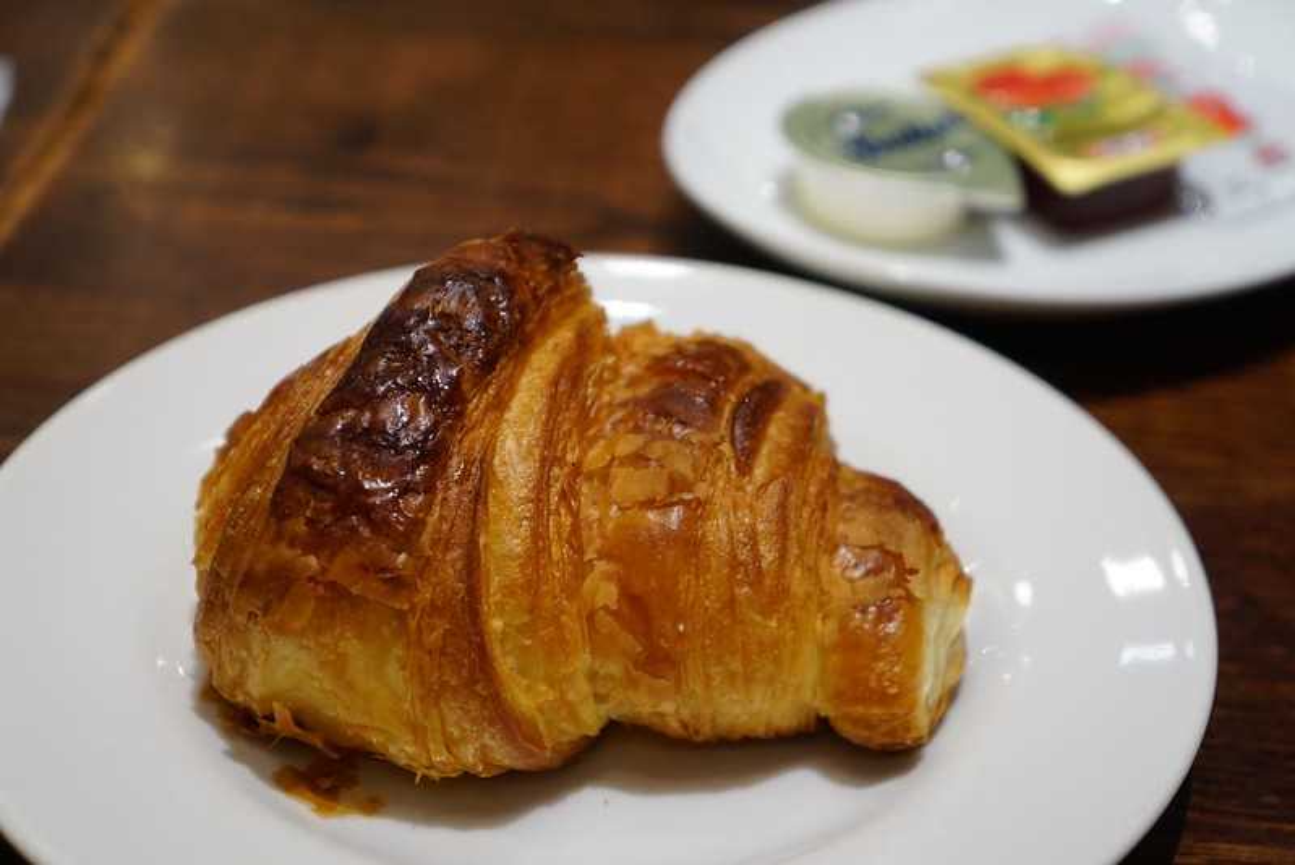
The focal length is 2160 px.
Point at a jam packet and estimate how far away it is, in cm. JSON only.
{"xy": [1073, 117], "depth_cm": 44.2}
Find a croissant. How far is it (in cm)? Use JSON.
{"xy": [558, 536], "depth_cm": 30.4}
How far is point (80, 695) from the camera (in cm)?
30.6
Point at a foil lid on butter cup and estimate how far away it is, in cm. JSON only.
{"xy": [906, 144], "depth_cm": 43.5}
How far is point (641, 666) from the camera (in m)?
0.304
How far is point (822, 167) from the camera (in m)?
0.424
